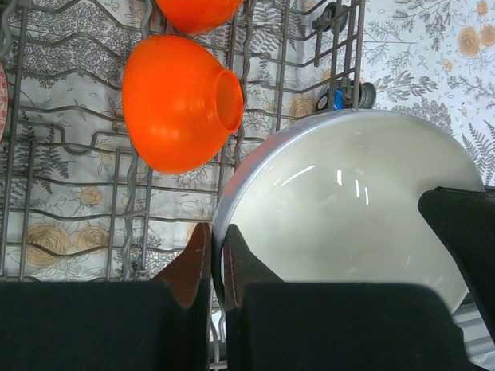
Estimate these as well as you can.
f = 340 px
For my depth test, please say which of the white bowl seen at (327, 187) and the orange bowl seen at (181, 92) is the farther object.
the orange bowl
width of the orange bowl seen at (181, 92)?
around 9.0 centimeters
